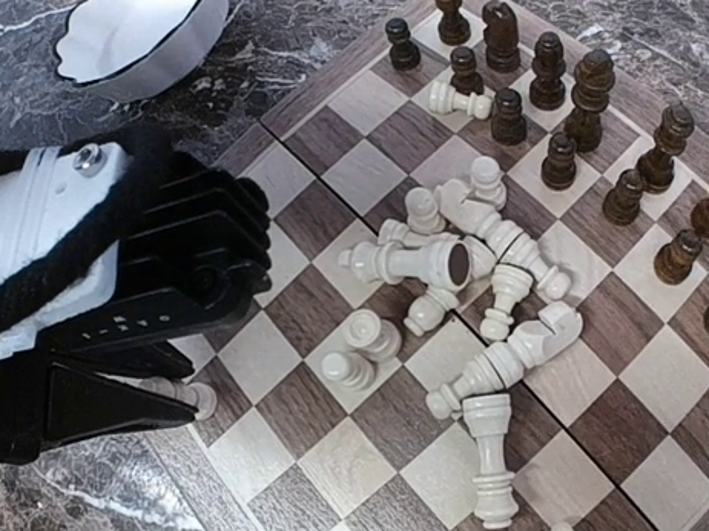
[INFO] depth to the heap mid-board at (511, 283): 0.19 m
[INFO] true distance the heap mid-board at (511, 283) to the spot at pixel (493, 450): 0.06 m
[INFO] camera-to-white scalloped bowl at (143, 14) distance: 0.36 m
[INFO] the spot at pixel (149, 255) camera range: 0.09 m
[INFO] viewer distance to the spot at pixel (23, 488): 0.27 m
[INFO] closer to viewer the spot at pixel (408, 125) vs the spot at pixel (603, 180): the spot at pixel (603, 180)
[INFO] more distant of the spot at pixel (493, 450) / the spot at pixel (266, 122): the spot at pixel (266, 122)
